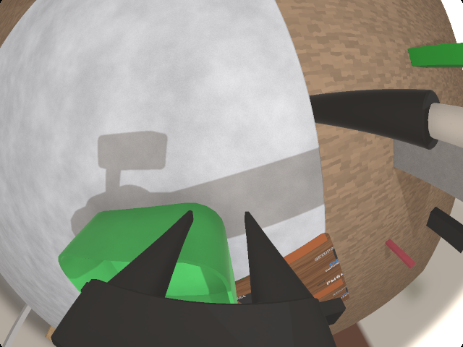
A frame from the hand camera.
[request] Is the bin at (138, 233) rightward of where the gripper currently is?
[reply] no
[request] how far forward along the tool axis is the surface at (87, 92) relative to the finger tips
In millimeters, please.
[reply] Roughly 29 millimeters ahead of the tips.
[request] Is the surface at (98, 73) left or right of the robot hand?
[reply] That's left.
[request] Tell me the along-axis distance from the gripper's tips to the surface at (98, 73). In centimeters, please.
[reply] The surface at (98, 73) is 3.0 centimeters ahead.
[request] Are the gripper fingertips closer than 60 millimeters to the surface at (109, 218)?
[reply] no
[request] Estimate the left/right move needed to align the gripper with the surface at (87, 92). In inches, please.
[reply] That's 4.9 inches to the left.
